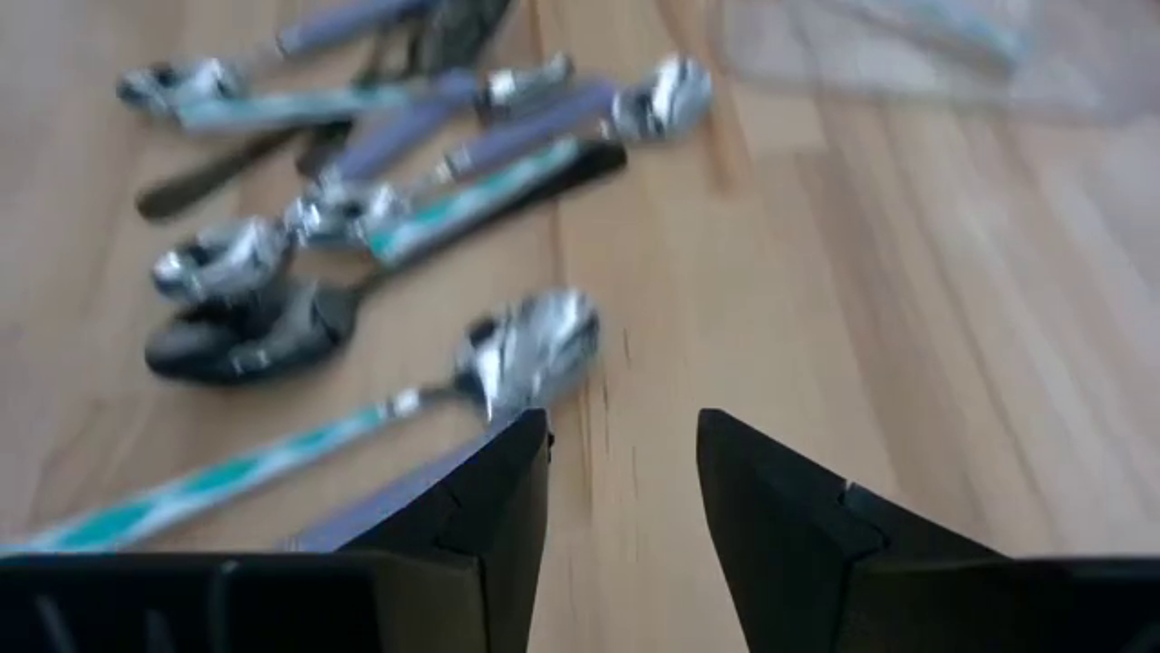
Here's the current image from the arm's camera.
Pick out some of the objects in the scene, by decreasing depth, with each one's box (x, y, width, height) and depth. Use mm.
1. clear plastic container: [714, 0, 446, 120], 324 mm
2. teal handled spoon: [174, 53, 399, 81], 278 mm
3. black spoon: [295, 15, 127, 165], 269 mm
4. purple handled spoon: [116, 0, 332, 118], 263 mm
5. black spoon: [145, 141, 482, 245], 212 mm
6. teal handled spoon: [2, 288, 598, 267], 209 mm

